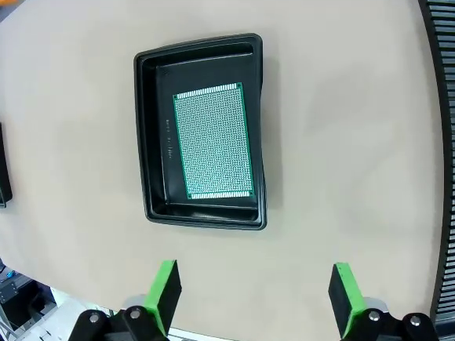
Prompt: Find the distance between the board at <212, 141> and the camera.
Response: 0.296 meters

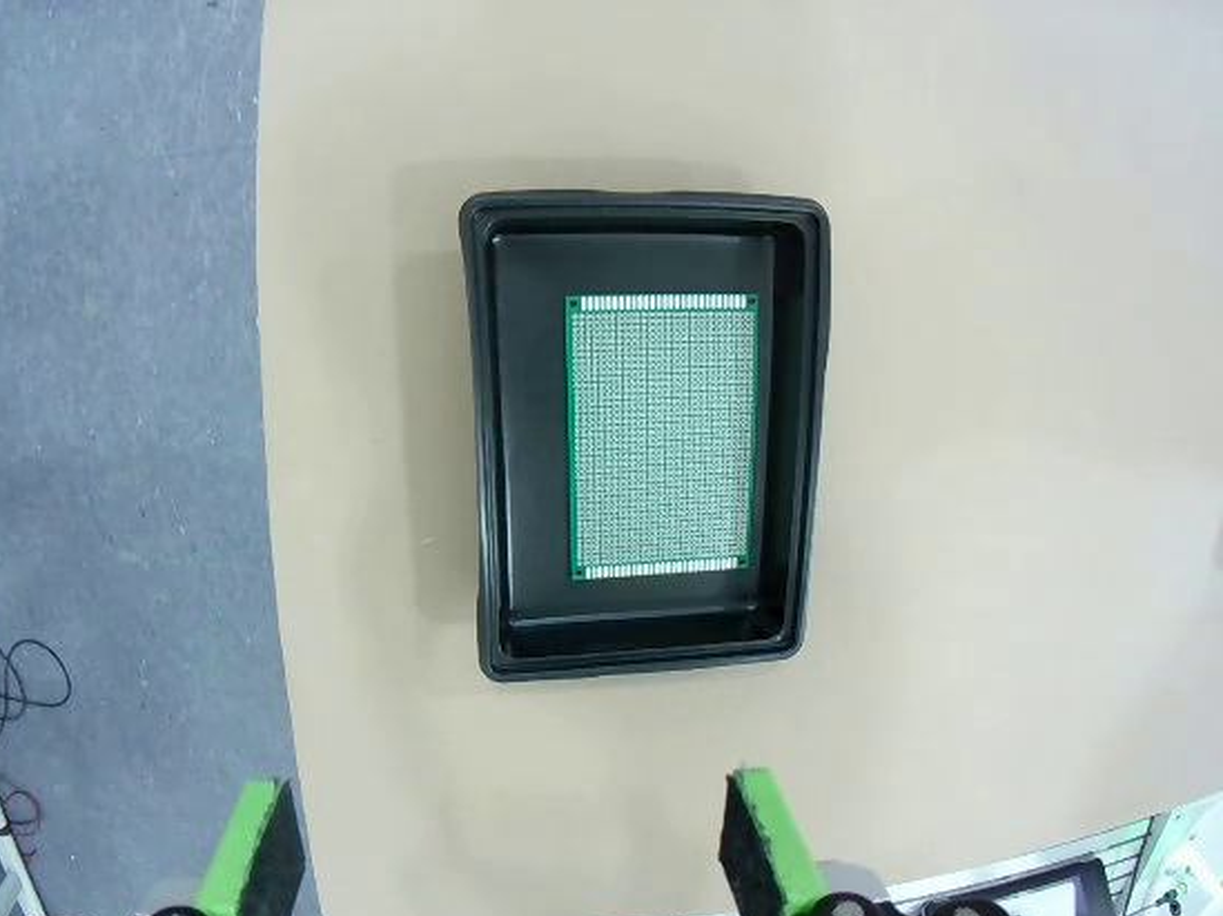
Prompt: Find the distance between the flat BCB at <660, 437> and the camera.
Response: 0.325 meters

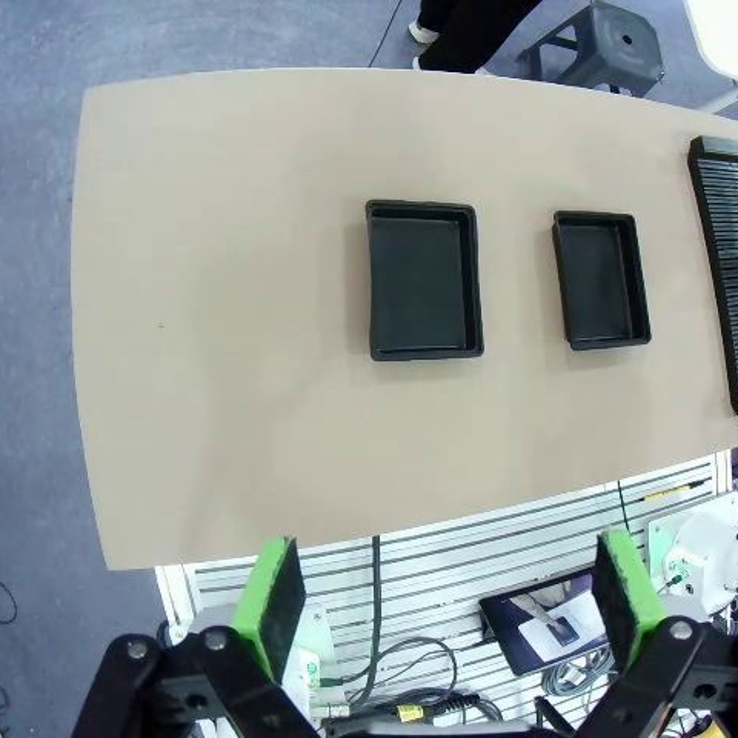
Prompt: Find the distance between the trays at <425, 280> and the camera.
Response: 0.672 meters

